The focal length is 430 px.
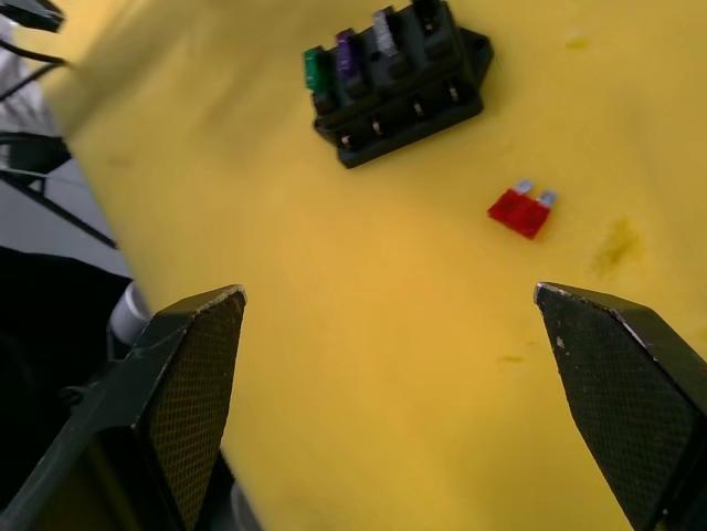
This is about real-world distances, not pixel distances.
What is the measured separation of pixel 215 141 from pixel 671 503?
0.235 meters

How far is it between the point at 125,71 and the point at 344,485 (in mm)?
301

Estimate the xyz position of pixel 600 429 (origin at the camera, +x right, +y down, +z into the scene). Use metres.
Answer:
(0.044, 0.030, 0.078)

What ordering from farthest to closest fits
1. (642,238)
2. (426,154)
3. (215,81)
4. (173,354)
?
(215,81) → (426,154) → (642,238) → (173,354)

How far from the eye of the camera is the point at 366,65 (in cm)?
17.1

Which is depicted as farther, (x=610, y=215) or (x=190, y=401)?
(x=610, y=215)

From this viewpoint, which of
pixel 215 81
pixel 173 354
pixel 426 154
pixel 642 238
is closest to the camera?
pixel 173 354

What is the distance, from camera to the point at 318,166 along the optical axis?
0.200 m

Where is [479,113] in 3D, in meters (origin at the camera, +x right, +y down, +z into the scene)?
(0.048, -0.059, 0.171)

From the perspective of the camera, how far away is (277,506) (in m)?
0.162

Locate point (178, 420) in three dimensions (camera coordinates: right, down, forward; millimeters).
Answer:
(-27, 23, 65)

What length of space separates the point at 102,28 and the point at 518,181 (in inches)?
13.55

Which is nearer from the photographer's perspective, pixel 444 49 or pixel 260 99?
pixel 444 49

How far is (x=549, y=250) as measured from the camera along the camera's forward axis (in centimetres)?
14.5

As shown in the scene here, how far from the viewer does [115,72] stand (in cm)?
30.6

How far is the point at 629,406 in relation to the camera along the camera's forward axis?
7.0 cm

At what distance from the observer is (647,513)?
6.6cm

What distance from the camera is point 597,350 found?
0.257 ft

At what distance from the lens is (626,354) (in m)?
0.070

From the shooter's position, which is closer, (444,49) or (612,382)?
(612,382)

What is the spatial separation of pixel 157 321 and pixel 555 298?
7.9 centimetres

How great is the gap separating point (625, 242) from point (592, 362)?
0.239 ft

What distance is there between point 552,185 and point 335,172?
9.1cm
